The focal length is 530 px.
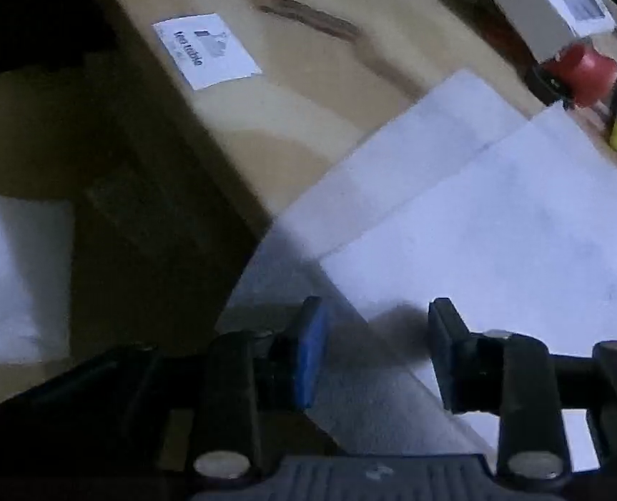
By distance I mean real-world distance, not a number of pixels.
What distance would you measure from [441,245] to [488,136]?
0.09m

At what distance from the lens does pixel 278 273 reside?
0.18 metres

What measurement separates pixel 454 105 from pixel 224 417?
0.23 meters

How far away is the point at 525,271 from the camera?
0.21 m

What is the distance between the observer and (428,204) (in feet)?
0.69

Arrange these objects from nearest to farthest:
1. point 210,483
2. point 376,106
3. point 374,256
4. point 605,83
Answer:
point 210,483, point 374,256, point 376,106, point 605,83

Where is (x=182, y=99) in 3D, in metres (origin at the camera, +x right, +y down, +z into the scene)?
(-0.049, -0.056, 0.195)

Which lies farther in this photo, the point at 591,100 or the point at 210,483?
the point at 591,100

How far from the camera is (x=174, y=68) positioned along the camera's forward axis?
19.9 cm

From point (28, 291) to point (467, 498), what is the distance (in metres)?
0.40

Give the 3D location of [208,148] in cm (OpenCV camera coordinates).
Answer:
(-3.7, -3.7, 19.2)

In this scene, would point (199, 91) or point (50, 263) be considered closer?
point (199, 91)

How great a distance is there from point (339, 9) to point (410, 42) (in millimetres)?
44

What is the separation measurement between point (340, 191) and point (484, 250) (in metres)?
0.06

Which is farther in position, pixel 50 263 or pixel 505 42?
pixel 50 263

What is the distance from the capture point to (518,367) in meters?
0.08

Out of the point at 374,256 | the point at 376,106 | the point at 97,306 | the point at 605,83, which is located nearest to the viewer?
the point at 374,256

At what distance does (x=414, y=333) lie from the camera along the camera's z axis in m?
0.17

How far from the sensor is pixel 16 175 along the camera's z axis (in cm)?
42.0

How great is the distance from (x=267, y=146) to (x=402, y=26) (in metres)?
0.15

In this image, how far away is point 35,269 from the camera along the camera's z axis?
38.4 cm

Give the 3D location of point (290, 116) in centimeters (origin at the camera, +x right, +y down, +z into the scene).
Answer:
(-0.8, -5.2, 20.7)

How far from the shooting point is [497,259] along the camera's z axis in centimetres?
20.7
